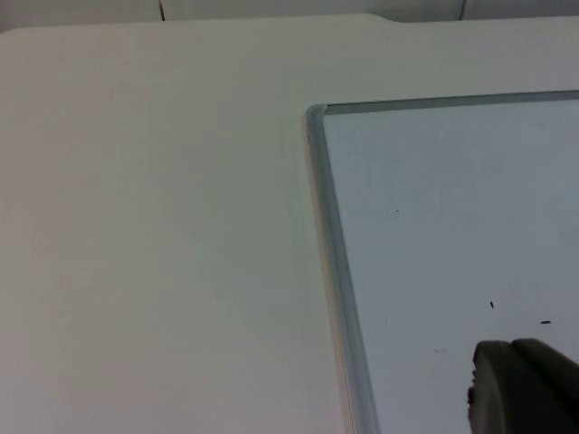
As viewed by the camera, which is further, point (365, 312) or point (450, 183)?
point (450, 183)

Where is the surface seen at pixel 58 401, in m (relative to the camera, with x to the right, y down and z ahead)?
(-0.161, 0.120, 0.383)

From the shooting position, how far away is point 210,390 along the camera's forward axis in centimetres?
39.1

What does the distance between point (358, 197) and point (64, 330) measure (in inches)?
10.74

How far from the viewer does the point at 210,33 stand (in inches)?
27.63

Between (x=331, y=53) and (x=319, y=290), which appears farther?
(x=331, y=53)

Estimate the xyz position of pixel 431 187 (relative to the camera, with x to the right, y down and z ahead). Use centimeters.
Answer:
(13.2, -3.7, 52.7)

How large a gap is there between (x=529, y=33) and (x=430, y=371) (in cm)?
51.9

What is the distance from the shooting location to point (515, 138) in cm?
57.7

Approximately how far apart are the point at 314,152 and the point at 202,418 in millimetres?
284

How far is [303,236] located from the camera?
486 millimetres

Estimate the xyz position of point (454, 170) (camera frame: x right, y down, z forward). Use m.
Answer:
(0.157, -0.055, 0.543)

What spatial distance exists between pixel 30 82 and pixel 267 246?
1.160ft

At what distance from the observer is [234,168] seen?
21.29 inches

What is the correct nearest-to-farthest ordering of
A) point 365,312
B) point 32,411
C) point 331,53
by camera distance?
1. point 32,411
2. point 365,312
3. point 331,53

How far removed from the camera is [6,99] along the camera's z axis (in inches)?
23.63

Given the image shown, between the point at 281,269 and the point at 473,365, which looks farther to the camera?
the point at 281,269

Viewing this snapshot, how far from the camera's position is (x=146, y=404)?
38.4cm

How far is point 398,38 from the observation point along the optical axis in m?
0.708

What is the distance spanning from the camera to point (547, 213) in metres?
0.508

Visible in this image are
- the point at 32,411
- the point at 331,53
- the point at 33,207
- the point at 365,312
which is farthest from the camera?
the point at 331,53

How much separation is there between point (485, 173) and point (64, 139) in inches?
16.42

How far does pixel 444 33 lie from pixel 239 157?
348 mm
